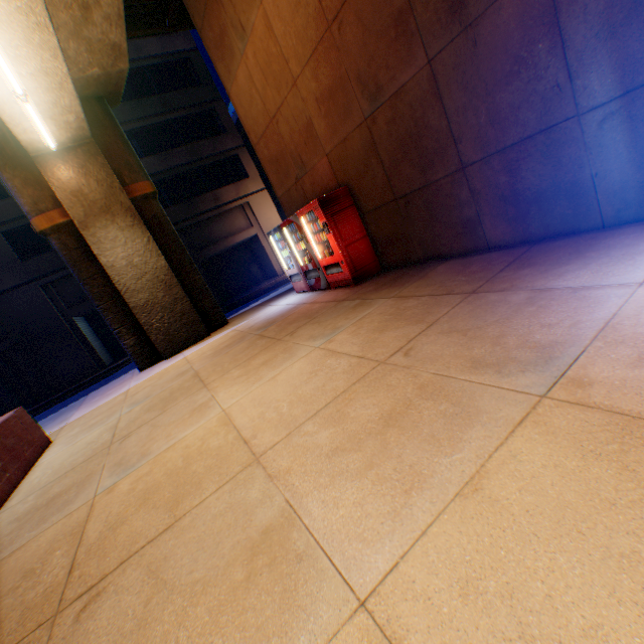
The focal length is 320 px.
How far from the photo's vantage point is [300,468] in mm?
2326

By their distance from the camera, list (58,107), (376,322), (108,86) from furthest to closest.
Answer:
(108,86) > (58,107) > (376,322)

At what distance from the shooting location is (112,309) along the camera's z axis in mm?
9344

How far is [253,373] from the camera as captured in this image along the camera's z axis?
15.8 feet

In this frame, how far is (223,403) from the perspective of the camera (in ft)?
13.9

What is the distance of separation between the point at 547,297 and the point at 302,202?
23.4ft

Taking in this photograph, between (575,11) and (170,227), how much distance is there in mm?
9963

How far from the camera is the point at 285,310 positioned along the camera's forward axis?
8.41 m

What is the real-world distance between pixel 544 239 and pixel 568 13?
2.37 metres

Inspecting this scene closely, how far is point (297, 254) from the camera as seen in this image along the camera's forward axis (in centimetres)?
890

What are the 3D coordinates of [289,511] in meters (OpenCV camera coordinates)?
(-0.20, 1.18, 2.00)

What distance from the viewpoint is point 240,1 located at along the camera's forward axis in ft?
22.2

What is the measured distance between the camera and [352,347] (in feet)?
13.1

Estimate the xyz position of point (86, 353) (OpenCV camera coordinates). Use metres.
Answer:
(-13.20, 1.77, 18.02)

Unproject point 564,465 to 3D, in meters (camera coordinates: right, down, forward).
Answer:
(1.12, 0.67, 1.50)

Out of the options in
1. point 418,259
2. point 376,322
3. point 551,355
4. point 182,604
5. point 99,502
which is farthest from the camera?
point 418,259

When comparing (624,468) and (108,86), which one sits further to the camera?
(108,86)

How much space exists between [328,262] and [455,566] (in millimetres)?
6806

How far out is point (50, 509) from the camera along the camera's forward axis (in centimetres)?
362

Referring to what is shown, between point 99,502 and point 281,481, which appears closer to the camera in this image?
point 281,481

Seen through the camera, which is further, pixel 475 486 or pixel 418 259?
pixel 418 259

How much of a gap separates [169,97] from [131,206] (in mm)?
15216

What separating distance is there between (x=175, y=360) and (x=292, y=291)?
434 cm
